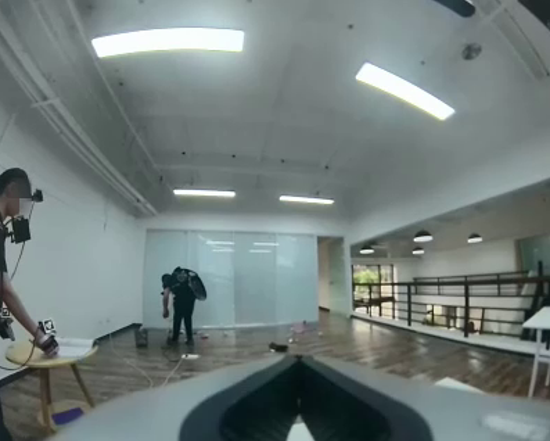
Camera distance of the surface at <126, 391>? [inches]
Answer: 51.0
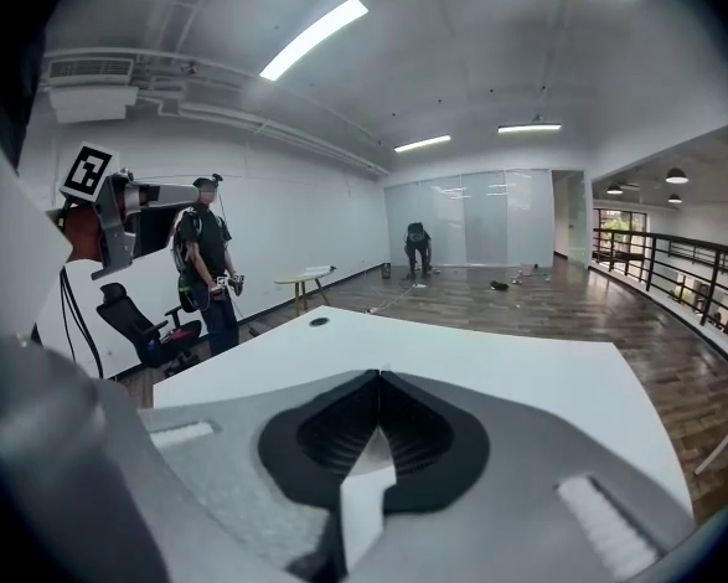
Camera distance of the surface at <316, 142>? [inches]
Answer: 92.9
